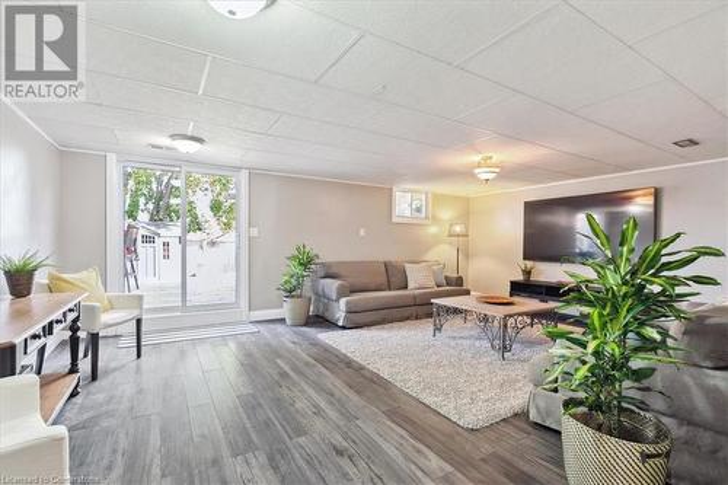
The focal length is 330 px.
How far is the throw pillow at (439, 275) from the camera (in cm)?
589.5
